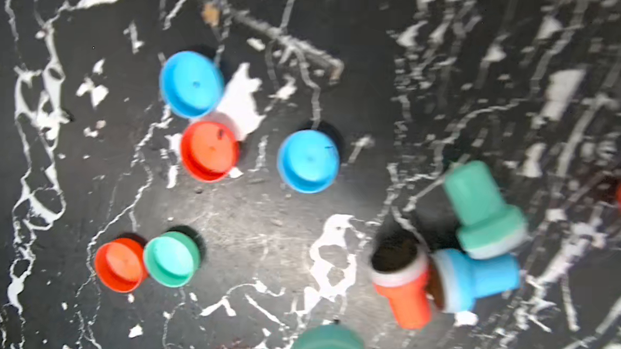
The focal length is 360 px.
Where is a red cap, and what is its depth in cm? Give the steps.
Pixel: (208, 138)
Edge pixels: (180, 149), (238, 154)
Size in the image = sqrt((238 - 180)^2 + (154 - 149)^2) = 58 px
True size ≈ 2.8 cm
Depth = focal length * true size / size in the image = 360 * 2.8 / 58 = 17.4 cm
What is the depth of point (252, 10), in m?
0.156
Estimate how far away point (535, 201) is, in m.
0.163
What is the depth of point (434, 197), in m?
0.168
